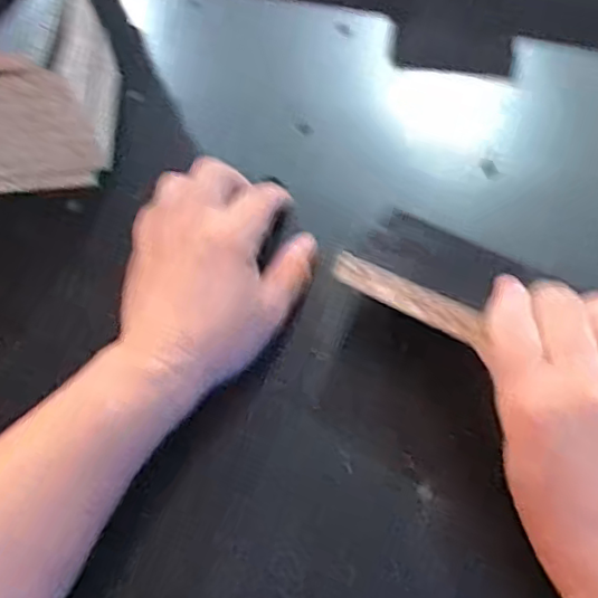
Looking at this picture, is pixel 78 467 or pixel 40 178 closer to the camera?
pixel 78 467

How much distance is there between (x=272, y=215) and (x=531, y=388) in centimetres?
17.7

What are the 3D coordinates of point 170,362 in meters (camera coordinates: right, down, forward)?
(-0.064, 0.030, 0.345)

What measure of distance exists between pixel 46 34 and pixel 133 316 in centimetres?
17.0

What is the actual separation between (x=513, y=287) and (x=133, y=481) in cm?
21.0

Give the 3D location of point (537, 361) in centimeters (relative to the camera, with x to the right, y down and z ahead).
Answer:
(10.3, 2.6, 30.2)

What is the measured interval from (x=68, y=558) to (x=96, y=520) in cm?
2.0

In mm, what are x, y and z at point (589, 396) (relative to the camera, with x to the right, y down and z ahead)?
(120, 39, 290)

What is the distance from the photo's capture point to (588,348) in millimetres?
298

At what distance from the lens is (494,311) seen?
1.055ft

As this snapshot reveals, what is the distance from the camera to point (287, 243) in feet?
1.343

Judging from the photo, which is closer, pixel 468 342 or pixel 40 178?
pixel 468 342

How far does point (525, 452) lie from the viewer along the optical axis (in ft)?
0.981

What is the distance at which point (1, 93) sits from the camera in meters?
0.378

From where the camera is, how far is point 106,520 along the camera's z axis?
1.141 ft

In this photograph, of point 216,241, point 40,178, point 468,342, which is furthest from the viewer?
point 40,178

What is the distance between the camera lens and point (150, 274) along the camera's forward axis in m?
0.379

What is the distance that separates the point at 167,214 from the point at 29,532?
0.574 ft

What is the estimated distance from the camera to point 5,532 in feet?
1.017

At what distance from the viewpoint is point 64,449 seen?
0.321 metres

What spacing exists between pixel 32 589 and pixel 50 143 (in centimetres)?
25.2

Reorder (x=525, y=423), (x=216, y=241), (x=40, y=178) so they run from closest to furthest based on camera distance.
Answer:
(x=525, y=423)
(x=216, y=241)
(x=40, y=178)
